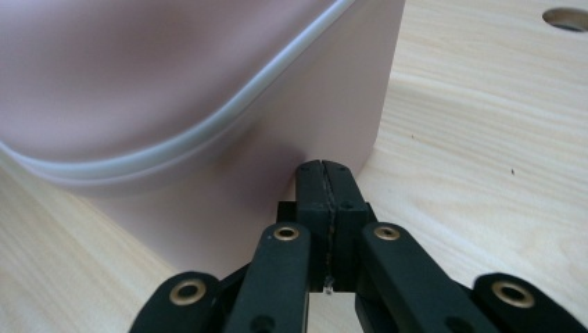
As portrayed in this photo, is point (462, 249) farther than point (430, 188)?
No

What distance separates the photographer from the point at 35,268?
17.8 centimetres

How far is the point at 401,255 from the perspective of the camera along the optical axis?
0.208 ft

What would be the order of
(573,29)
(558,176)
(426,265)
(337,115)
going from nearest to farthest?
1. (426,265)
2. (337,115)
3. (558,176)
4. (573,29)

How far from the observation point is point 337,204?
0.261ft

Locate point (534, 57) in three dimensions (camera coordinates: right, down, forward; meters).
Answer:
(0.211, -0.095, 0.262)

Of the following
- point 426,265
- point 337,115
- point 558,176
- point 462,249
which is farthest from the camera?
point 558,176

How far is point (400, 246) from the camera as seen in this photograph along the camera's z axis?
0.067 meters

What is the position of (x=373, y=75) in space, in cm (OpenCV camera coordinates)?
(3.8, -4.3, 14.2)

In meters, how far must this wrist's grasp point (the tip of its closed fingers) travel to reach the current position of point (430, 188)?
0.110

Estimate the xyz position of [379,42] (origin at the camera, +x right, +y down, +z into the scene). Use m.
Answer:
(0.035, -0.050, 0.122)

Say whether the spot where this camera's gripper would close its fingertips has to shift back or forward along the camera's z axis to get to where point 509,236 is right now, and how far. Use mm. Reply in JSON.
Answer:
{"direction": "forward", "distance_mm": 53}

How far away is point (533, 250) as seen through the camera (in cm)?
16.0

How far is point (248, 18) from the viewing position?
0.066 metres

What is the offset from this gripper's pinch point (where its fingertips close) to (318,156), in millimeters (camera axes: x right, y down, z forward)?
(1, -11, 9)

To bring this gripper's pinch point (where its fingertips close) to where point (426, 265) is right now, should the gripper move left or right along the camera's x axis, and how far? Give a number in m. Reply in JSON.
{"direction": "right", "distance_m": 0.018}

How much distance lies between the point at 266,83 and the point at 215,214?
0.039 m

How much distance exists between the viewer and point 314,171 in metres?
0.100

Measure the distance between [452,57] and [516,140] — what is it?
10.5 cm

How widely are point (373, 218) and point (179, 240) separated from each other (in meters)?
0.058

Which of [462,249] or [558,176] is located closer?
[462,249]

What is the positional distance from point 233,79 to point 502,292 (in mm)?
69

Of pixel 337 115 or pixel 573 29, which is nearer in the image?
pixel 337 115

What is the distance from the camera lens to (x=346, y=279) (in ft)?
0.265

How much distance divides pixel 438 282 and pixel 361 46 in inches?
3.04

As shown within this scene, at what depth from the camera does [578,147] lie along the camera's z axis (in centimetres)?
19.9

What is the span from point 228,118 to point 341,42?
43 millimetres
